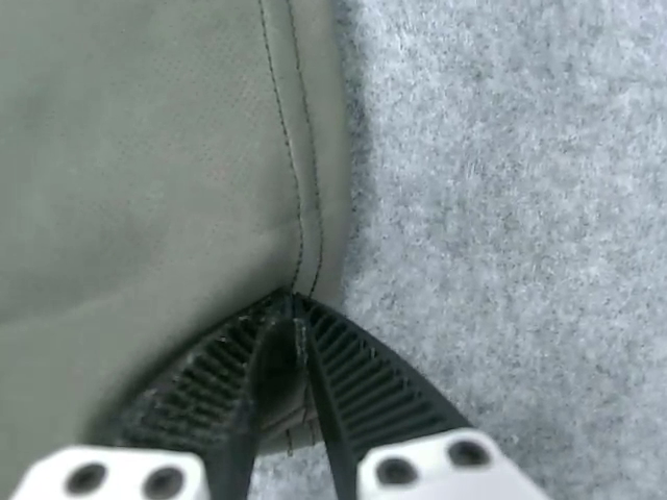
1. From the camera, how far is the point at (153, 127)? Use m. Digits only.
0.121
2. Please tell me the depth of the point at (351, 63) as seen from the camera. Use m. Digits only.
0.136
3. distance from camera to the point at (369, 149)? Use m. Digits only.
0.137
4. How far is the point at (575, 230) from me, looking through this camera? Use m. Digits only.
0.150
